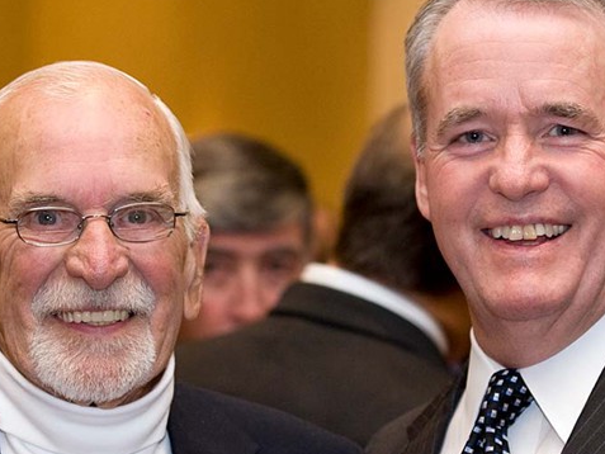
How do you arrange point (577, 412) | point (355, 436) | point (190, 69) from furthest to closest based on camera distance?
point (190, 69) > point (355, 436) > point (577, 412)

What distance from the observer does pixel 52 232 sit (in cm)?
234

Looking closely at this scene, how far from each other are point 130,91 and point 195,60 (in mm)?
6130

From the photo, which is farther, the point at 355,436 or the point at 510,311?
the point at 355,436

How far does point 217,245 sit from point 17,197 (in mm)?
1680

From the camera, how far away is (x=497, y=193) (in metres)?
2.20

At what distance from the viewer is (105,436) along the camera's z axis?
238 centimetres

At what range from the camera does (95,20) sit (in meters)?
8.61

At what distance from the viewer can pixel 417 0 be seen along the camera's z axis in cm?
902

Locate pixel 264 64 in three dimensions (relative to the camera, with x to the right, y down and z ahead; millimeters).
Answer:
(-217, -933, 8786)

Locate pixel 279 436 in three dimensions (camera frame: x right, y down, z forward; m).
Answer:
(-0.04, 0.36, 2.59)

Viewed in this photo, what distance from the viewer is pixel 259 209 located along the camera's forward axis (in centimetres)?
394

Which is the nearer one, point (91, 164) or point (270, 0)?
point (91, 164)

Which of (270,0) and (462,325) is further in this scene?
(270,0)

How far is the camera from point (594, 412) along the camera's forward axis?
211cm

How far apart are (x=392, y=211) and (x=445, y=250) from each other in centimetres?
114

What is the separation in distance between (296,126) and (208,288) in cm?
493

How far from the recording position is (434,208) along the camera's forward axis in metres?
2.30

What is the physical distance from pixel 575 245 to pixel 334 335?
124cm

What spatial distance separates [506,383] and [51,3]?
6.89 metres

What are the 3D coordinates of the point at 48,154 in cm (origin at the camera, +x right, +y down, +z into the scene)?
(-38, -11, 233)

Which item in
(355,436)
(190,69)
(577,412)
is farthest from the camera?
(190,69)

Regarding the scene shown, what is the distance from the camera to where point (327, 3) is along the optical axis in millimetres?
9033
